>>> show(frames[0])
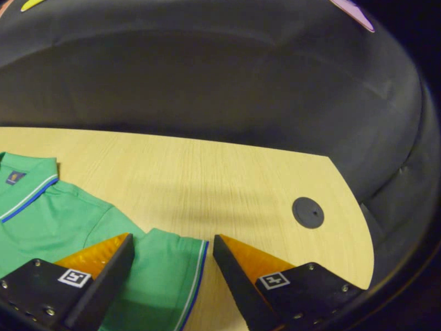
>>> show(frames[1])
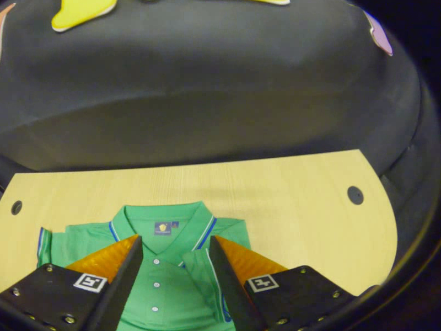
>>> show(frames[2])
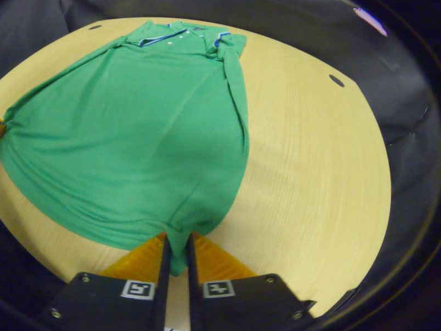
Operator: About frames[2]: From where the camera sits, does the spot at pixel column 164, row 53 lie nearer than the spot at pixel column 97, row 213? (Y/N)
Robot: N
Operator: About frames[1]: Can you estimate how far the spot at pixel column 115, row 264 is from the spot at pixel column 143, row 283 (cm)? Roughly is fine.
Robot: 17 cm
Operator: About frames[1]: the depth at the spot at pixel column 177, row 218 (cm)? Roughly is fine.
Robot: 28 cm
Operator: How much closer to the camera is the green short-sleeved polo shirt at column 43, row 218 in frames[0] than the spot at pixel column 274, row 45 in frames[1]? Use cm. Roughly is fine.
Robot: 9 cm
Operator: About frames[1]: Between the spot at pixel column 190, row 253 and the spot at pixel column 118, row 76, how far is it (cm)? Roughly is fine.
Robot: 31 cm
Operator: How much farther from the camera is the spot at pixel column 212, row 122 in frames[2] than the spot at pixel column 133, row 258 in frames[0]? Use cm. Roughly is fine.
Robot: 8 cm
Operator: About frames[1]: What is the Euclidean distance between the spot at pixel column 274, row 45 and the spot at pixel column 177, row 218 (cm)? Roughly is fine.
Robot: 34 cm
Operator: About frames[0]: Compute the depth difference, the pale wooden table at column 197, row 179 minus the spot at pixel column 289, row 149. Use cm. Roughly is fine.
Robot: -14 cm
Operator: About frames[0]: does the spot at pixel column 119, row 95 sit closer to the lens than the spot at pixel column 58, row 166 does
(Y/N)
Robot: N
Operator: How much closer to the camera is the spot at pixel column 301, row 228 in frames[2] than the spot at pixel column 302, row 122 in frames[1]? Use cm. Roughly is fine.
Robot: 15 cm
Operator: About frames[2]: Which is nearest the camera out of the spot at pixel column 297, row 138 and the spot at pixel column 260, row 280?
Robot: The spot at pixel column 260, row 280
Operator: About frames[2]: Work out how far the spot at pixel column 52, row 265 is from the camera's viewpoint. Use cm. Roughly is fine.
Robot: 9 cm
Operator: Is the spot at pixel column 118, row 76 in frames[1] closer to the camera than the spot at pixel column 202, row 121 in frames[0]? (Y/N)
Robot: Y
